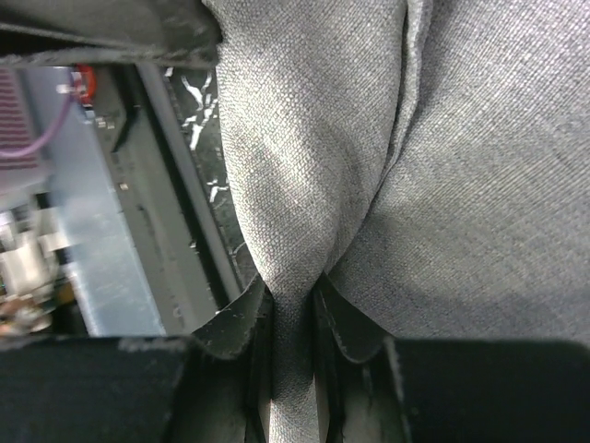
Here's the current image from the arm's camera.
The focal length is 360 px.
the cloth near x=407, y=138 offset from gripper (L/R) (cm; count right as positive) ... 3.6
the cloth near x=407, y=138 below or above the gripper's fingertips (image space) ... above
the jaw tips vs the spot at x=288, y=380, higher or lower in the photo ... higher
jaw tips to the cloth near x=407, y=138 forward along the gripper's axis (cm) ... 1.2
